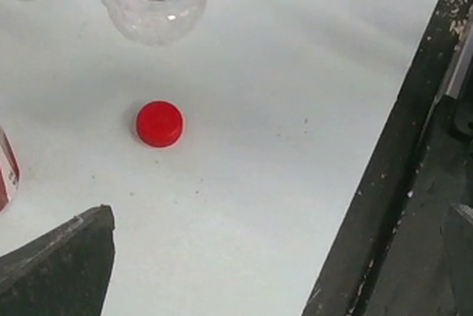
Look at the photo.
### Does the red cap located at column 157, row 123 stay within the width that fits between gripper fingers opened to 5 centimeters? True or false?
true

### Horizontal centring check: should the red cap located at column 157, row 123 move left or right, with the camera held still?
right

